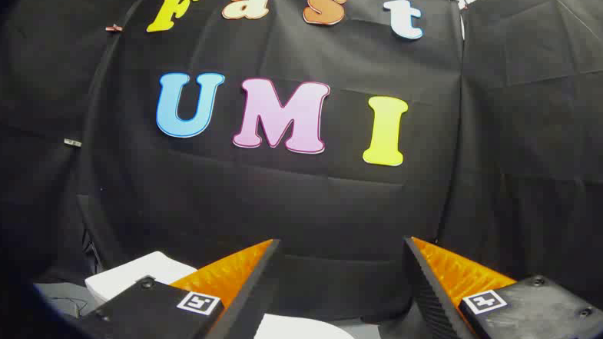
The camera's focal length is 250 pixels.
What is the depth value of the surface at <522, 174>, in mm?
About 587 millimeters from the camera.

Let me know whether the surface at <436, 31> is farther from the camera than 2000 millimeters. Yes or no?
no

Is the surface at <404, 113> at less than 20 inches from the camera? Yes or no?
no

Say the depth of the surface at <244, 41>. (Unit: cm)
That's 93.6 centimeters.

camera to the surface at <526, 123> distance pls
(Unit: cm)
Roughly 56.8 centimeters from the viewpoint.

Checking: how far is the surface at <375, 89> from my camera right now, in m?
Roughly 0.919 meters.

